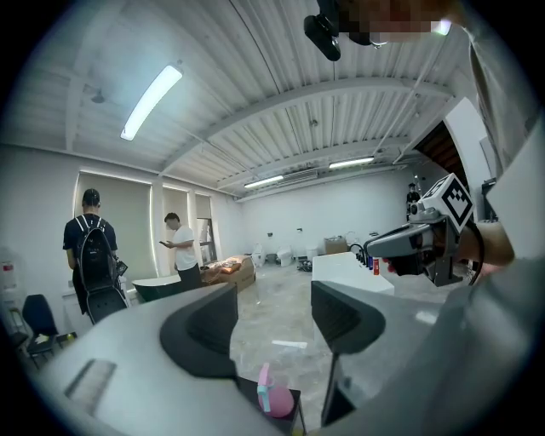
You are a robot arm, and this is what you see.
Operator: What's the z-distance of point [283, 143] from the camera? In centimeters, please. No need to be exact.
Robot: 239
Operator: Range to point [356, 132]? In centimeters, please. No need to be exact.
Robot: 206
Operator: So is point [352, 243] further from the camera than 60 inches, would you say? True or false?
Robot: true
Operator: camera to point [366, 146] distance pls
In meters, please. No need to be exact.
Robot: 2.30
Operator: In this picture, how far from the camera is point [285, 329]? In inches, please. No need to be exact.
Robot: 49
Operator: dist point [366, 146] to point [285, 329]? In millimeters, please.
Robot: 3699
